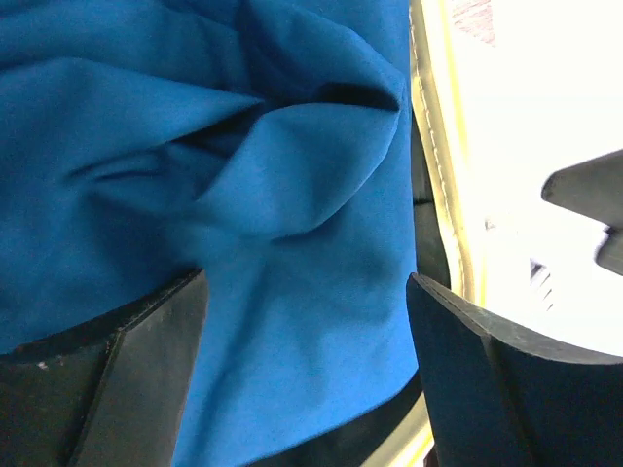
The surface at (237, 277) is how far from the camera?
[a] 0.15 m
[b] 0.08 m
a
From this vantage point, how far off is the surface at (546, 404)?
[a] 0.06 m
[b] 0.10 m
a
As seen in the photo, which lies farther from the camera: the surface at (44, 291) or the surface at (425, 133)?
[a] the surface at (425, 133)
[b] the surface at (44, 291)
a
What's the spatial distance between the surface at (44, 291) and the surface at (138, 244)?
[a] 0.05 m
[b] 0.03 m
b
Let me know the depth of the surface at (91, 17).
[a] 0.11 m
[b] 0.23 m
a
